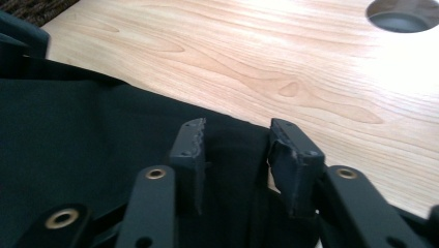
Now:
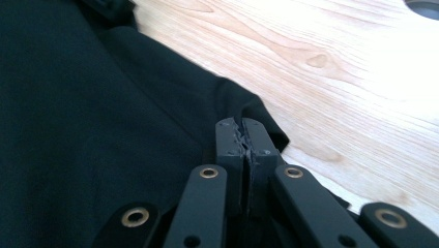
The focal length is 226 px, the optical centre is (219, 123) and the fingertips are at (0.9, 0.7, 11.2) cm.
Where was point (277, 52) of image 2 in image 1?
[249, 85]
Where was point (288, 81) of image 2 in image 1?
[262, 114]
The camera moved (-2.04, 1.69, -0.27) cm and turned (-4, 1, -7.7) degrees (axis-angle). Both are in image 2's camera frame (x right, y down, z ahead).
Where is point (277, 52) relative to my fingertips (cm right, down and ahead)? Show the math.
In image 1: (249, 85)
Lens distortion: small
Without the rotation = (249, 85) rotated by (4, -1, 7.7) degrees = (251, 73)
Shift in x = 251 - 277 = -26 px
Pixels from centre = 251 - 219 = 32 px
Depth = (focal length × move right - pixels from centre × move ahead) / shift = (226 × (-2.04) - 32 × (-0.27)) / (-26) = (-461.04 - (-8.64)) / (-26) = -452.4 / (-26) = 17.4 cm
Right of the camera ≈ 4.6 cm
Down from the camera ≈ -5.6 cm
Offset = (right, down, depth) - fingertips = (4.6, -5.6, 17.4) - (0.9, 0.7, 11.2) = (3.7, -6.3, 6.2) cm
Would closing now pinch that exact spot? no
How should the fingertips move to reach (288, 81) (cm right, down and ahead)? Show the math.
In image 1: (262, 114)
Lens distortion: small
Without the rotation = (262, 114) rotated by (4, -1, 7.7) degrees = (260, 104)
Shift in x = 260 - 288 = -28 px
Pixels from centre = 260 - 219 = 41 px
Depth = (focal length × move right - pixels from centre × move ahead) / shift = (226 × (-2.04) - 41 × (-0.27)) / (-28) = (-461.04 - (-11.07)) / (-28) = -449.97 / (-28) = 16.1 cm
Right of the camera = (x - centre x) × depth / focal length = (288 - 219) × 16.1 / 226 = 4.9 cm
Down from the camera = (y - centre y) × depth / focal length = (81 - 123) × 16.1 / 226 = -3.0 cm
Offset = (right, down, depth) - fingertips = (4.9, -3.0, 16.1) - (0.9, 0.7, 11.2) = (4.0, -3.7, 4.9) cm
Would closing now pinch that exact spot? no
